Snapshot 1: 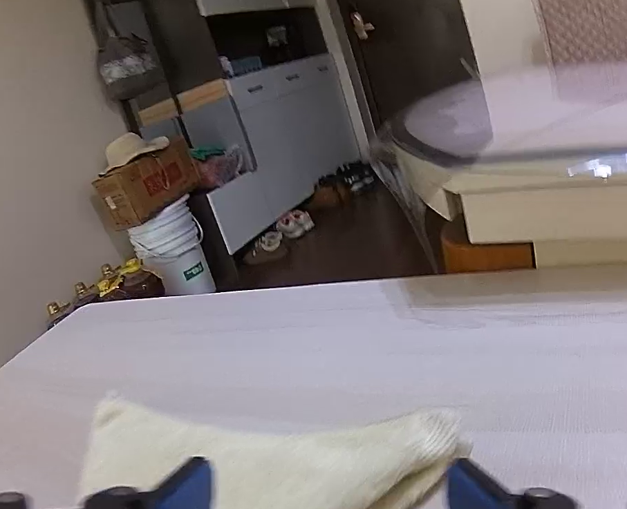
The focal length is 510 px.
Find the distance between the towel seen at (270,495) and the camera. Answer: I'd estimate 21 cm.
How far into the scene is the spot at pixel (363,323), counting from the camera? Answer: Estimated at 37 cm.
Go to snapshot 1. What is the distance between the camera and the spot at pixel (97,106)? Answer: Approximately 220 cm.
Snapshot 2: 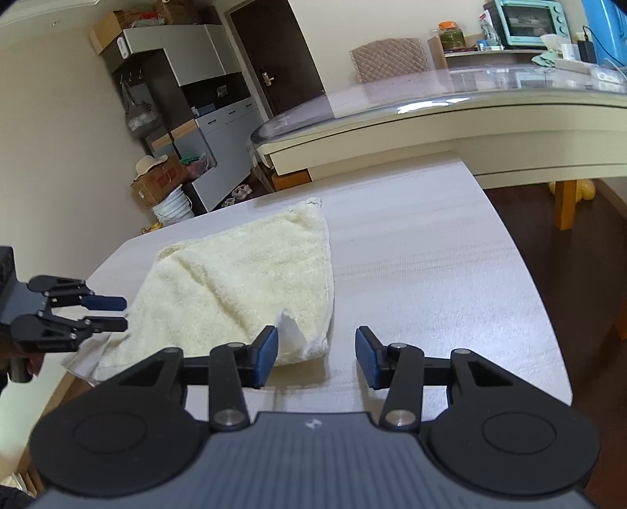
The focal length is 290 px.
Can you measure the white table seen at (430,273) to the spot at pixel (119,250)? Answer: Roughly 74 cm.
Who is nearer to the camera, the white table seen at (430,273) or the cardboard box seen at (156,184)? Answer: That's the white table.
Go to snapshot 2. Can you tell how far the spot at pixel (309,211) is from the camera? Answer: It's 36 cm away.
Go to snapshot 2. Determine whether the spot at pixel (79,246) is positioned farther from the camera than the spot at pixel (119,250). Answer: Yes.
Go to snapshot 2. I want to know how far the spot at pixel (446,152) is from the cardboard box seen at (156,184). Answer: 210 cm or so.
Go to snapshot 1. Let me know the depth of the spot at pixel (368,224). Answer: About 258 cm from the camera.
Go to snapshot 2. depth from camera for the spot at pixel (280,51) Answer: Looks like 272 cm.
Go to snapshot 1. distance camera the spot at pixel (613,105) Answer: Roughly 44 cm.
